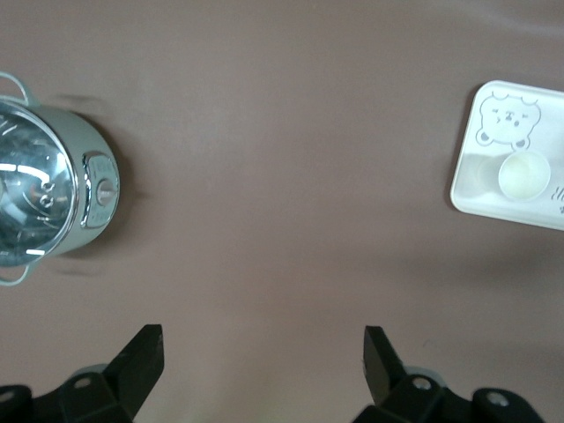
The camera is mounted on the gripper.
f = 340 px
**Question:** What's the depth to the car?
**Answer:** I can't find the car in this picture.

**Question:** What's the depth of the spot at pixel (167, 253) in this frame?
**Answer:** 0.628 meters

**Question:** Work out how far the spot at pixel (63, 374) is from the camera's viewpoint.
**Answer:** 0.671 meters

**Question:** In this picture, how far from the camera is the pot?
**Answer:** 0.524 meters

